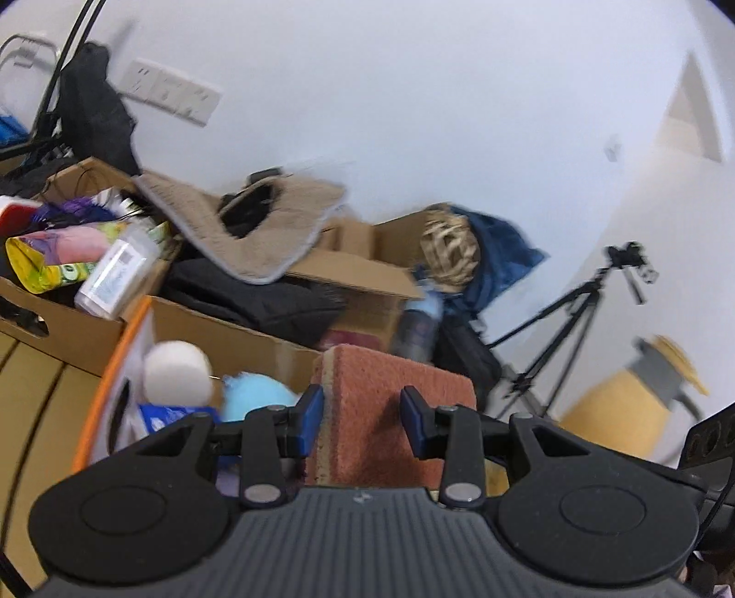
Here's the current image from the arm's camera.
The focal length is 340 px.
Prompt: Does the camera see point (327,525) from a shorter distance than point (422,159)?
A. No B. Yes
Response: B. Yes

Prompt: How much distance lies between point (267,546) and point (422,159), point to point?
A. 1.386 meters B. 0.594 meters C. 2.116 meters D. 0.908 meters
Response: D. 0.908 meters

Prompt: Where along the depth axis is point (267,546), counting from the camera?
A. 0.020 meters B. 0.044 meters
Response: B. 0.044 meters

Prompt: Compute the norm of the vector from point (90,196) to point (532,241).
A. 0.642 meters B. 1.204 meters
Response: B. 1.204 meters

